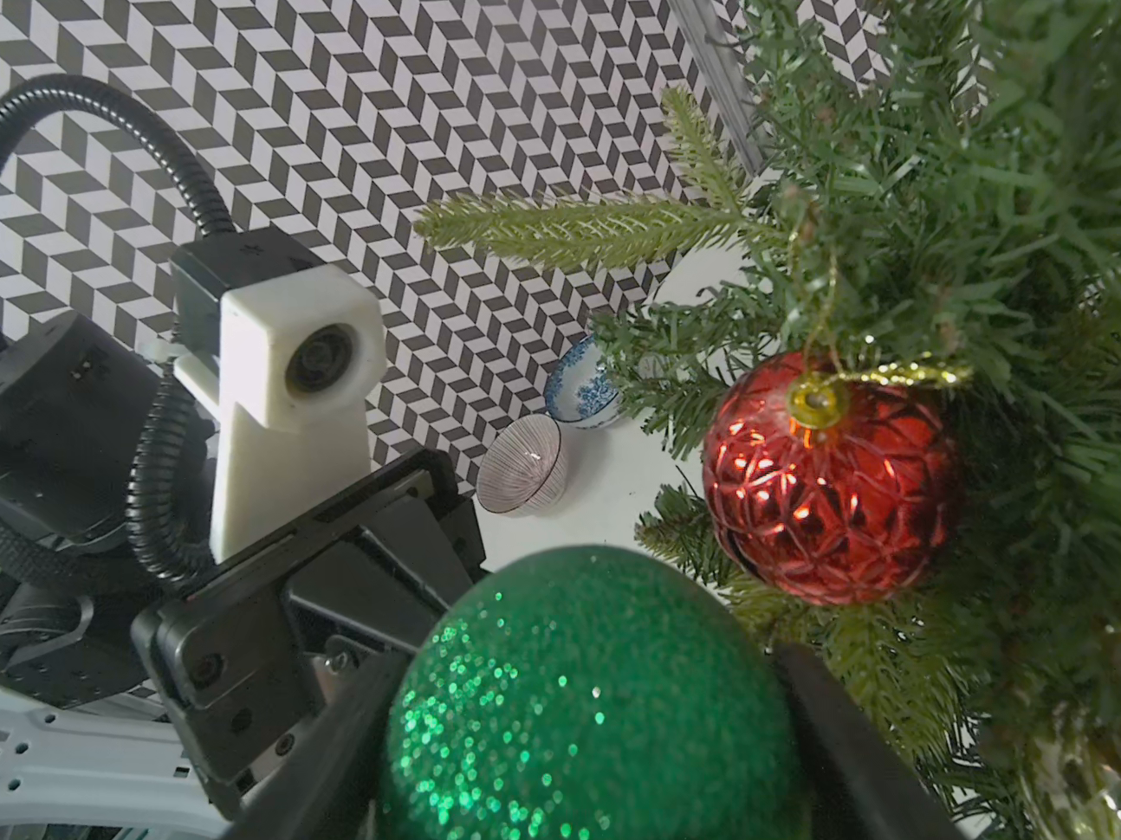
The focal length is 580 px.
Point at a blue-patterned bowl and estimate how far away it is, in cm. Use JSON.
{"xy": [582, 397], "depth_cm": 69.3}
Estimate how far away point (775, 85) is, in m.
0.16
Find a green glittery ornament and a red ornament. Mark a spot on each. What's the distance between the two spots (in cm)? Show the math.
Green glittery ornament: pixel (588, 718), depth ≈ 6.7 cm
Red ornament: pixel (831, 473), depth ≈ 11.7 cm
Gap in the image plane ≈ 5.6 cm
Depth gap = 11.7 - 6.7 = 5.0 cm
Straight-line distance = sqrt(gap in the image plane^2 + depth gap^2) = sqrt(5.6^2 + 5.0^2) = 7.5 cm
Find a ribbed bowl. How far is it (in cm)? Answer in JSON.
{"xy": [519, 484], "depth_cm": 65.2}
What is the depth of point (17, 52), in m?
0.46
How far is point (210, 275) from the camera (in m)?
0.14
